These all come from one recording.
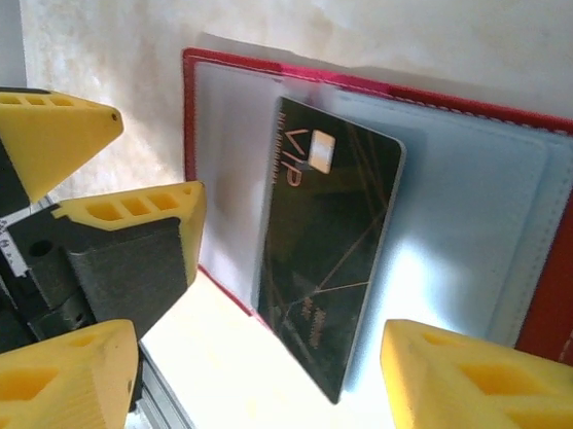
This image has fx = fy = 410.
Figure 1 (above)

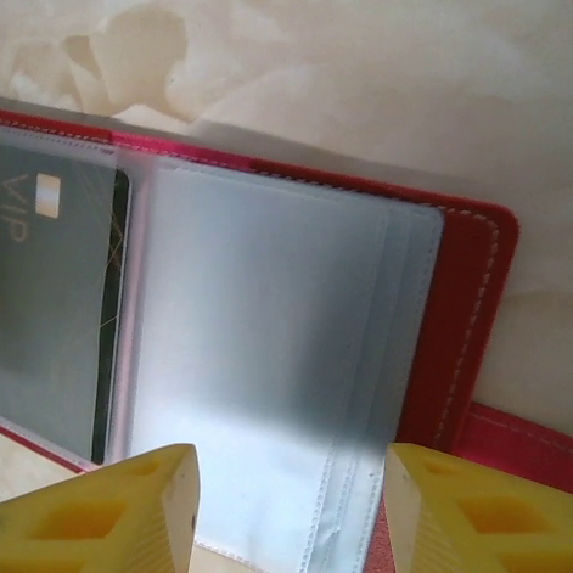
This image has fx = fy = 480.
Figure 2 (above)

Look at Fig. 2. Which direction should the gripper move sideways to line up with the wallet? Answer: left
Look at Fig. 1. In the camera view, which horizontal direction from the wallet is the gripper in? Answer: left
